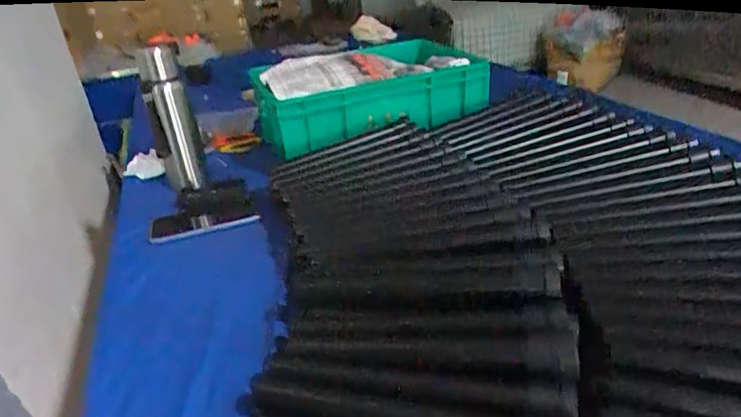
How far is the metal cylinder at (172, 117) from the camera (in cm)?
88.8
